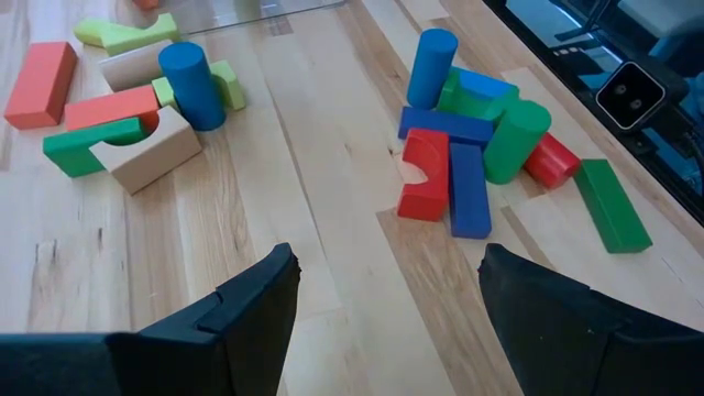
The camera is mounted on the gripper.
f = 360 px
To slide the red bar block at pixel (553, 164) toward the centre of the photo, which side of it should I push, left or right?

right

If I put my fingers on the left side of the red bar block at pixel (553, 164), from the camera's view, are they between the red bar block at pixel (553, 164) and the long red block at pixel (40, 91)?

yes

Which side of the gripper, right or left, faces toward the blue bar block at pixel (182, 56) in the camera image?

left

To slide the blue bar block at pixel (182, 56) away from the long red block at pixel (40, 91), which way should I push it, right or left, from the camera's view?

right

